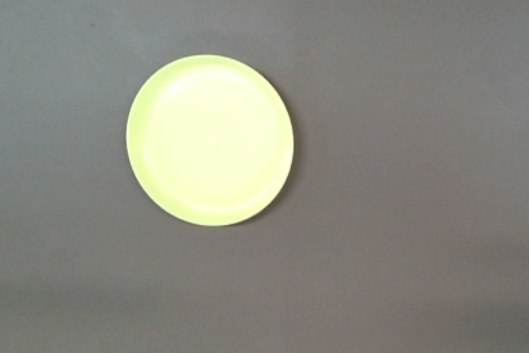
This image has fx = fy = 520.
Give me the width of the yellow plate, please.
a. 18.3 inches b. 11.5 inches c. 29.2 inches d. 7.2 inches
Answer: d
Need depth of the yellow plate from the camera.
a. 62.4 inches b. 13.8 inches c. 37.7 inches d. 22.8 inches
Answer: d
